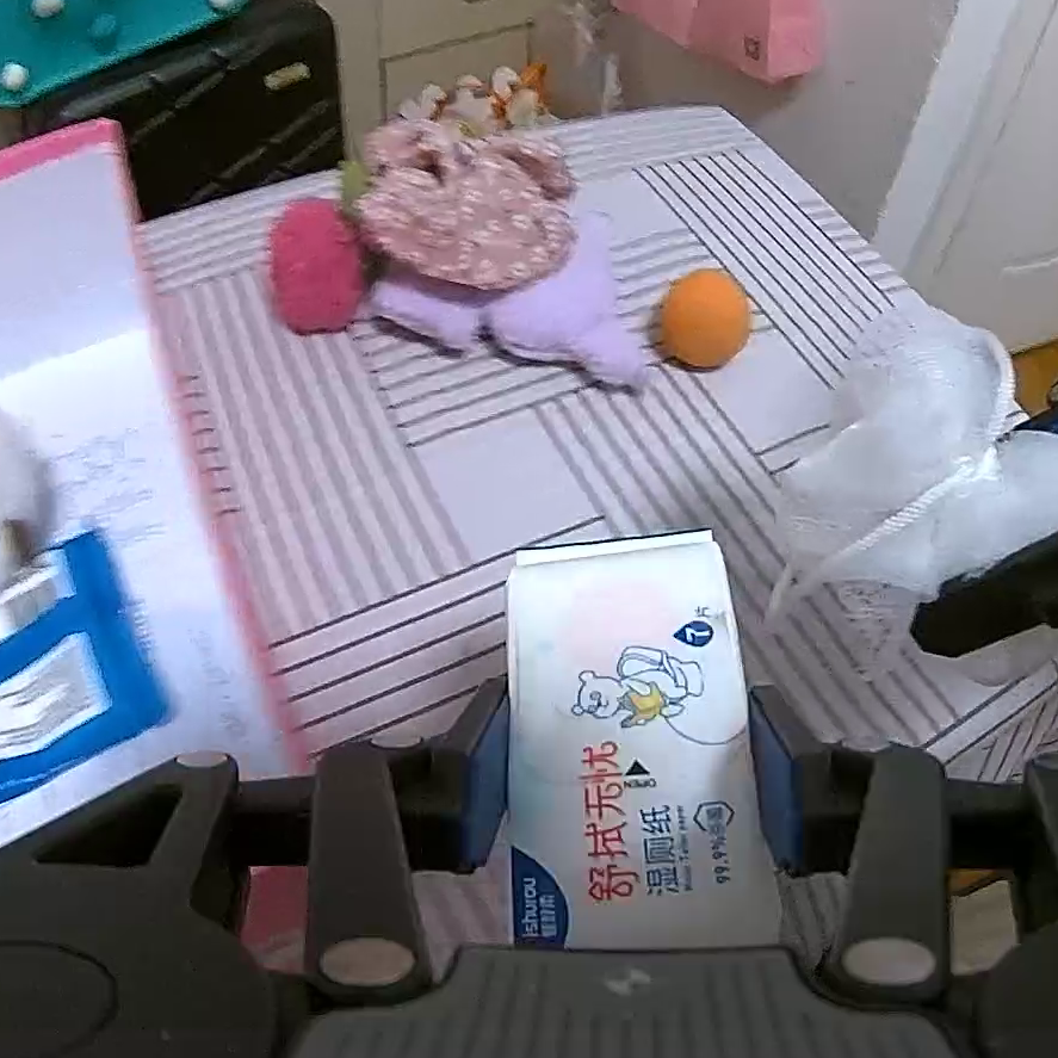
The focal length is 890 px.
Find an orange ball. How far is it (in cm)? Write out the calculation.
Pixel: (705, 319)
Opposite edges: (686, 368), (723, 271)
Apparent span = sqrt((723 - 686)^2 + (368 - 271)^2) = 104 px
Actual span ≈ 4.4 cm
Depth = focal length * actual span / apparent span = 890 * 4.4 / 104 = 37.7 cm
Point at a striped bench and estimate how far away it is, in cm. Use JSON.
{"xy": [494, 477], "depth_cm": 34.0}
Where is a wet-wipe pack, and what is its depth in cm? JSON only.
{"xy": [637, 752], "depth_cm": 14.4}
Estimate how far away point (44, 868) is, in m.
0.06
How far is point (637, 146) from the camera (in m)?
0.49
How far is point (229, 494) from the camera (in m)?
0.32
